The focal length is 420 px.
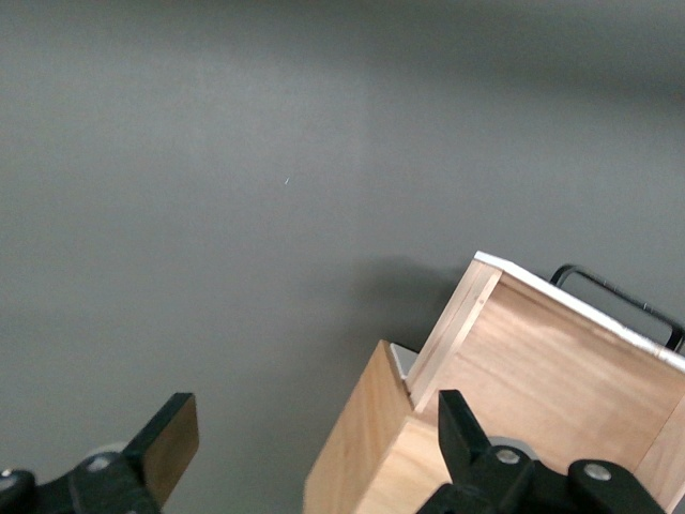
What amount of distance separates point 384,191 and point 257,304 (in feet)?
0.76

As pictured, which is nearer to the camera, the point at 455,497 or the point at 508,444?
the point at 455,497

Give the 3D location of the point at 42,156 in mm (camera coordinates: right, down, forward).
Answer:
(-390, -135, 528)

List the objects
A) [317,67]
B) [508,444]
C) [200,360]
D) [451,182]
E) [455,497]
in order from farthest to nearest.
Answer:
[200,360] → [451,182] → [317,67] → [508,444] → [455,497]

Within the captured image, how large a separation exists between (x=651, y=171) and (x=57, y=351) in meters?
0.86

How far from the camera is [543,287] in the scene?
0.39 meters

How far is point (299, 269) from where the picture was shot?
0.57m

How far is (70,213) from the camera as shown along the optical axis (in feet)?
1.78

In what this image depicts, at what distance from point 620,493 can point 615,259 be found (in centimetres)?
58.5

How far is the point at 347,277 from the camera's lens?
0.57 m

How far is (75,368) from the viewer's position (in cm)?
58.8

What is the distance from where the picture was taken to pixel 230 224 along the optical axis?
552mm

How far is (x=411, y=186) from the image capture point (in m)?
0.55

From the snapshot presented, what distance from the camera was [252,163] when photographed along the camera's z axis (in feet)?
1.76

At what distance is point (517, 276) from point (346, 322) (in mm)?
262

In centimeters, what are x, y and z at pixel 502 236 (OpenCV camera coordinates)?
(21.4, -3.5, 56.7)

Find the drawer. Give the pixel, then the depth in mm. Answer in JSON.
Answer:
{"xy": [556, 364], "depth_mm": 478}

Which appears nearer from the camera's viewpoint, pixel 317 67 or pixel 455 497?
pixel 455 497
